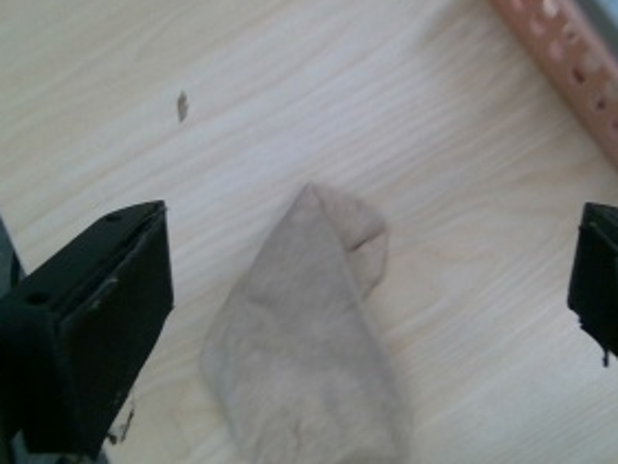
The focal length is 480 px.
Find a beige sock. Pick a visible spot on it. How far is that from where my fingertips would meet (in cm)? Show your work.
Where the fingertips would meet: pixel (368, 232), depth ~ 11.4 cm
Beige sock: pixel (298, 370), depth ~ 22.4 cm
Ahead = object depth - fingertip depth = 22.4 - 11.4 = 11.0 cm
Right of the fingertips ~ -2.4 cm
Down from the fingertips ~ 7.3 cm
Distance = sqrt(ahead**2 + right**2 + down**2) = sqrt(11.0**2 + (-2.4)**2 + 7.3**2) = 13.4 cm
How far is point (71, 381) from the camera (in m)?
0.062
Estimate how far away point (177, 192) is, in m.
0.243
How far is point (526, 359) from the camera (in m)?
0.218
